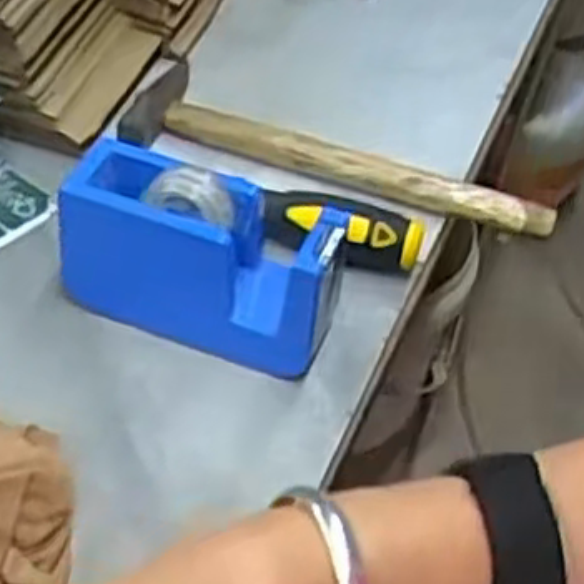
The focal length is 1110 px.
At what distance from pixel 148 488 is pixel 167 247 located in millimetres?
108

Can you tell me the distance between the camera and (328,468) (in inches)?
20.05

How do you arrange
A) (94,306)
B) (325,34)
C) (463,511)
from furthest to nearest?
(325,34) → (94,306) → (463,511)

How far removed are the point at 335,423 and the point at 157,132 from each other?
218 millimetres

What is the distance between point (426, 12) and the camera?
0.745 metres

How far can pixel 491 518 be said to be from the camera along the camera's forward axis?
32.9 cm

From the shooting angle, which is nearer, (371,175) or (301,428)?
(301,428)

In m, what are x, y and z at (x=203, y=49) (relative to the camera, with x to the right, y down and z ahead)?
(-0.056, -0.154, 0.705)

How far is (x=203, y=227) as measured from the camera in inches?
19.48

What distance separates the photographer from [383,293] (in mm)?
573

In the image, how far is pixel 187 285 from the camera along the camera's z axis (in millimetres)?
515

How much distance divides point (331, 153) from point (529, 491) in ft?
1.040

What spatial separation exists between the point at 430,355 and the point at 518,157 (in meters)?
0.472

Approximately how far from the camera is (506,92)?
0.696 meters

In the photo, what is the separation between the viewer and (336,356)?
56.4cm

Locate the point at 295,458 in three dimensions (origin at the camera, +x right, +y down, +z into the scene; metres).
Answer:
(0.002, 0.076, 0.509)

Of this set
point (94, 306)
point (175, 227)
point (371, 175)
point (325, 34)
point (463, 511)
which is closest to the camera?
point (463, 511)

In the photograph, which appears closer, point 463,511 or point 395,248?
point 463,511

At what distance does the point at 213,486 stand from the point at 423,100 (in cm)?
32.9

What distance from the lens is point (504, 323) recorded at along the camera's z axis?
62.22 inches

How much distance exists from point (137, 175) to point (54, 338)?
9.1 cm

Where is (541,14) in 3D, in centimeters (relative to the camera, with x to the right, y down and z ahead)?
(17.9, -19.9, 79.9)

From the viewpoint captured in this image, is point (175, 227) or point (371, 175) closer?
point (175, 227)
